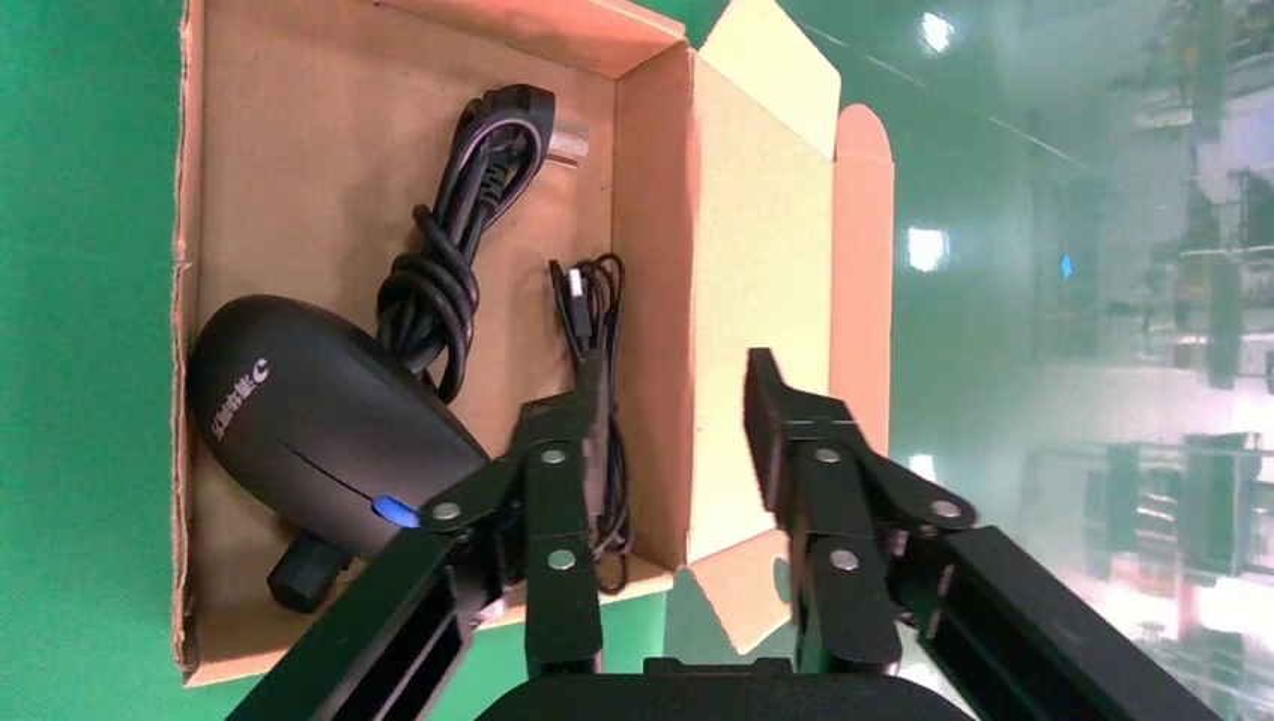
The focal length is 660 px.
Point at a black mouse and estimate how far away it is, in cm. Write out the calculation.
Location: (307, 428)
Opposite edges: (256, 497), (382, 350)
Span in pixels = √((382 − 256)² + (497 − 350)²) = 194 px
Physical span ≈ 5.7 cm
Distance = focal length × physical span / span in pixels = 660 × 5.7 / 194 = 19.4 cm
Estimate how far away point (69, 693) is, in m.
0.201
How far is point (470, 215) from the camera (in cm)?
24.1
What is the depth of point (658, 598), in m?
0.335
